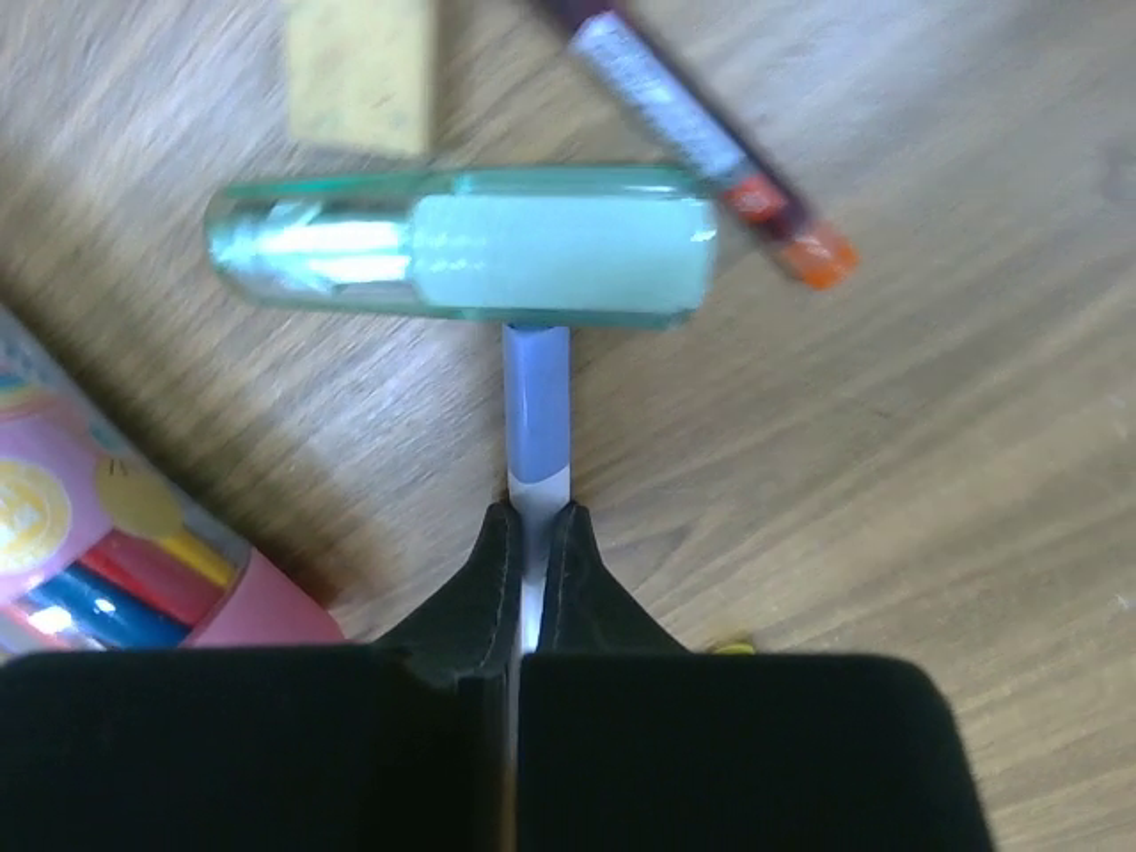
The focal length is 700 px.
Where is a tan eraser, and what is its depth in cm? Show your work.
Position in the image: (364, 73)
Edges: (286, 78), (433, 78)
Size in the image = 433 − 286 = 147 px
True size ≈ 2.2 cm
Depth = focal length × true size / size in the image = 700 × 2.2 / 147 = 10.5 cm
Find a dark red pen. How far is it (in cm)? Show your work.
Position in the image: (684, 134)
Edges: (673, 154), (720, 108)
Size in the image = √((720 − 673)² + (154 − 108)²) = 66 px
True size ≈ 1.1 cm
Depth = focal length × true size / size in the image = 700 × 1.1 / 66 = 11.7 cm
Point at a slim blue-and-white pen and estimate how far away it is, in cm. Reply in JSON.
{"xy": [536, 400], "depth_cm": 12.4}
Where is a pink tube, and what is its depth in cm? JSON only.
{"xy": [107, 568], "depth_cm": 12.1}
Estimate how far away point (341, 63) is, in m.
0.102
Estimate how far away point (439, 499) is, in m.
0.153
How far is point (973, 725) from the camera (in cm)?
18.5
